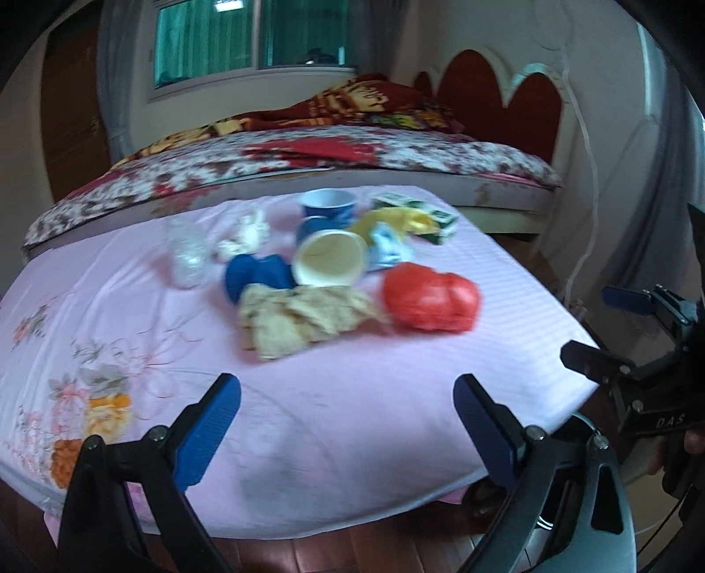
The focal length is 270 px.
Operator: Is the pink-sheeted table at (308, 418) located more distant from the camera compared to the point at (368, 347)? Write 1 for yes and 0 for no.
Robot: 0
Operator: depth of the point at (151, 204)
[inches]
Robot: 19.0 in
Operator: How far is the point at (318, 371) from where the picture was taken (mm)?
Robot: 209 mm
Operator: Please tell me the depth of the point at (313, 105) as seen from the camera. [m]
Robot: 1.295 m
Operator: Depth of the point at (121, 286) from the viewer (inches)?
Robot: 11.2 in
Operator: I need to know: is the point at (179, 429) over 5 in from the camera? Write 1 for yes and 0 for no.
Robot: 0
